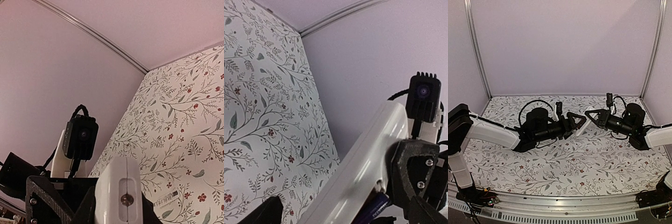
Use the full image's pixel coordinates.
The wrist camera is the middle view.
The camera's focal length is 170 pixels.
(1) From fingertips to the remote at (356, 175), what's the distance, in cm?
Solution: I'd put it at 2.7 centimetres.
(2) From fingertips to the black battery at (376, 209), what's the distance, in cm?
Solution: I'd put it at 1.8 centimetres.
